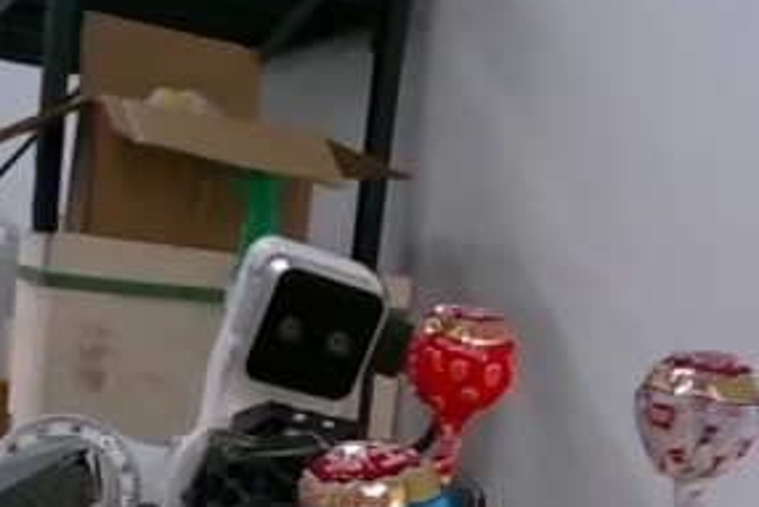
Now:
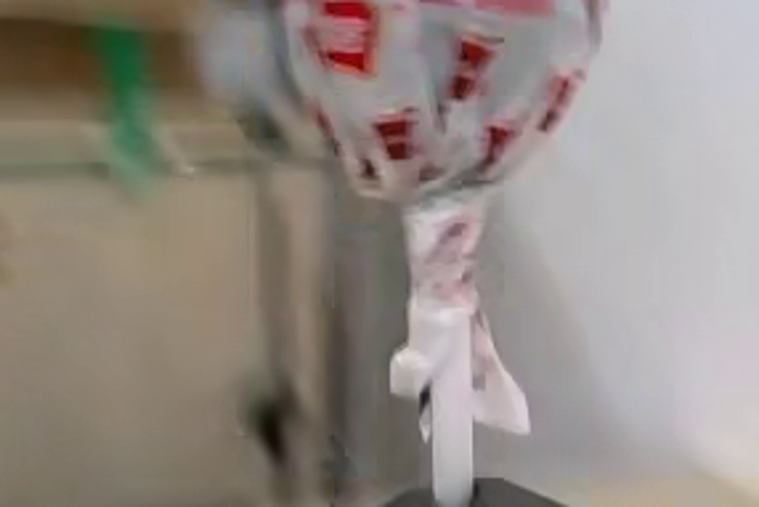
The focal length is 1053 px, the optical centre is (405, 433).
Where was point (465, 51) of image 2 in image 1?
moved
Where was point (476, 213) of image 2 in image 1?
moved
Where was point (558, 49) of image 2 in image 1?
moved
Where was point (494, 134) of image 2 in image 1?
moved
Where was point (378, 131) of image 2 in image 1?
moved
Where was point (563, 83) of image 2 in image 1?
moved
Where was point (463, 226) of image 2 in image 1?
moved
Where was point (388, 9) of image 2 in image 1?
moved
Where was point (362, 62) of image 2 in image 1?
moved
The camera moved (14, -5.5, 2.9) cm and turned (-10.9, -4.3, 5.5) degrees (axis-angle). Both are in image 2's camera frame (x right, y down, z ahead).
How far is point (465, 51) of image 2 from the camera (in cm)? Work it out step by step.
Match in image 1: it moved, so can't triangulate
Depth ≈ 10.3 cm
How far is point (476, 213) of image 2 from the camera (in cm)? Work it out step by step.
Match in image 1: it moved, so can't triangulate
Depth ≈ 10.8 cm
